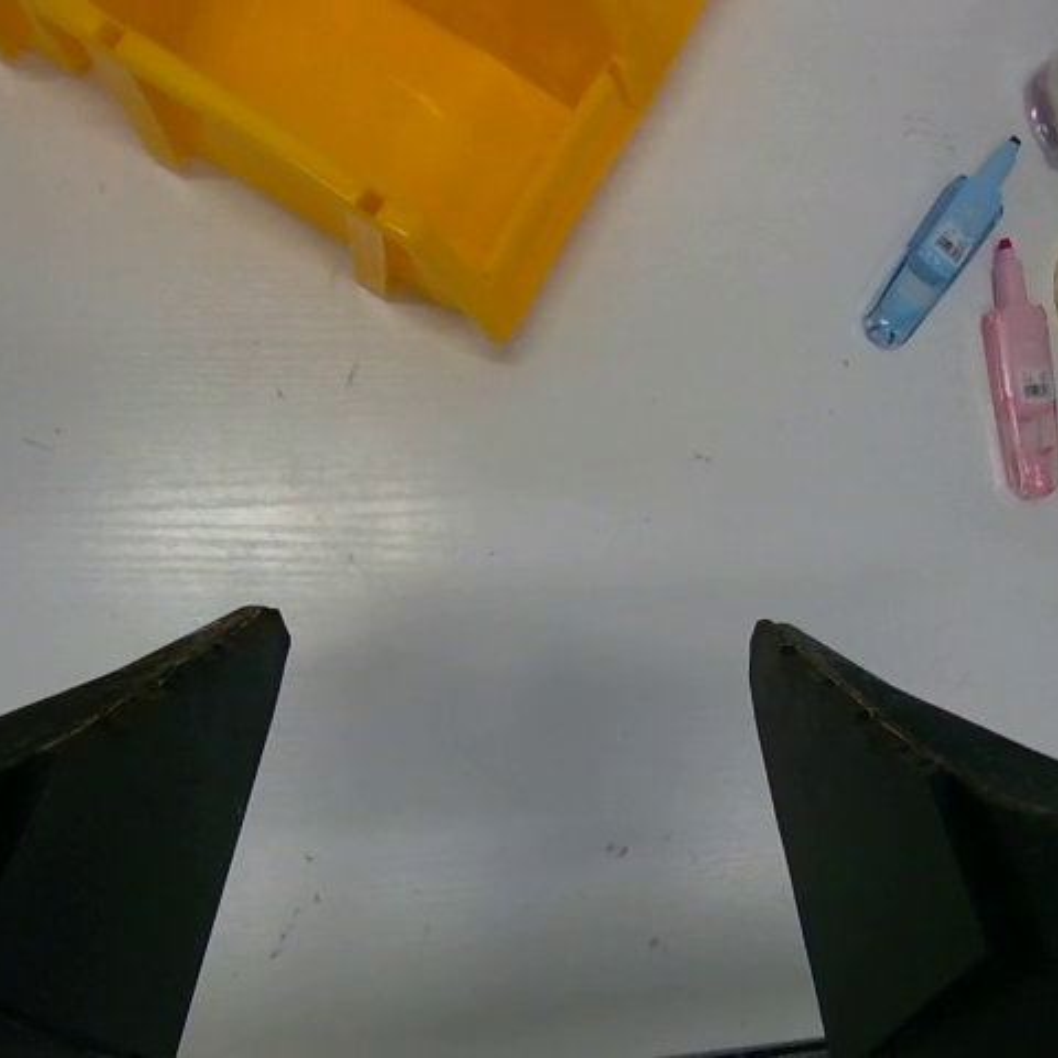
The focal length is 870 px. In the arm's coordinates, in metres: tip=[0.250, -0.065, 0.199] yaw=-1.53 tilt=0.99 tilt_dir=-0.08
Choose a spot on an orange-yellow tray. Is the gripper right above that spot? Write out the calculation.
Orange-yellow tray: pixel (446, 133)
Going straight down, the gripper lands at: (442, 626)
Error right in the image ~ -0.003 m
Error up in the image ~ 0.194 m
Image right, in the arm's axes = (cos(yaw), sin(yaw)) = (cos(-1.53), sin(-1.53)) = (0.041, -0.999)
Image up, in the arm's axes = (-sin(yaw), cos(yaw)) = (0.999, 0.041)
Move = error right * image right + error up * image up = -0.003 * (0.041, -0.999) + 0.194 * (0.999, 0.041) = (0.194, 0.011) m
Goal = tip + move = (0.250, -0.065) + (0.194, 0.011) = (0.444, -0.054) m
Distance to move = sqrt(0.194**2 + 0.011**2) = 0.194 m
Lined up (within 0.02 m)? 0.194 >= 0.02, so no
